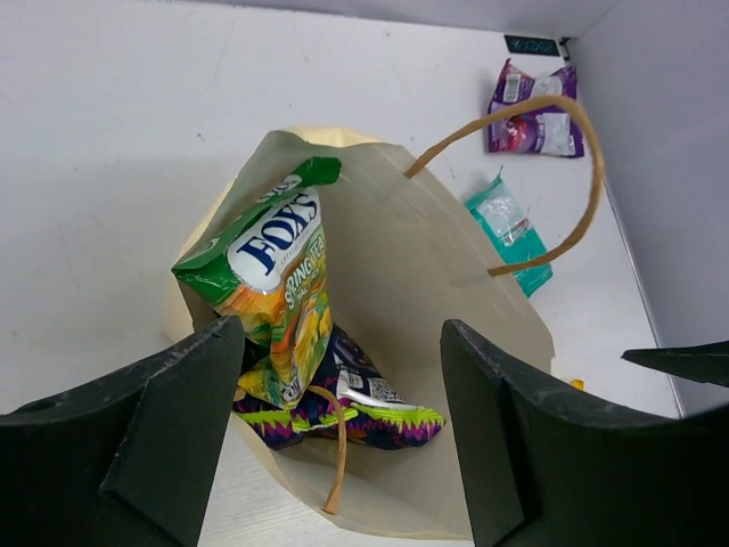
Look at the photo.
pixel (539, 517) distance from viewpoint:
7.2 cm
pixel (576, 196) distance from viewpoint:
66.9 cm
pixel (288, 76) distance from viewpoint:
54.4 cm
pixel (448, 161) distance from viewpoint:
59.9 cm
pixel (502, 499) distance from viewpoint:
8.6 cm
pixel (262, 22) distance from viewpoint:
54.9 cm
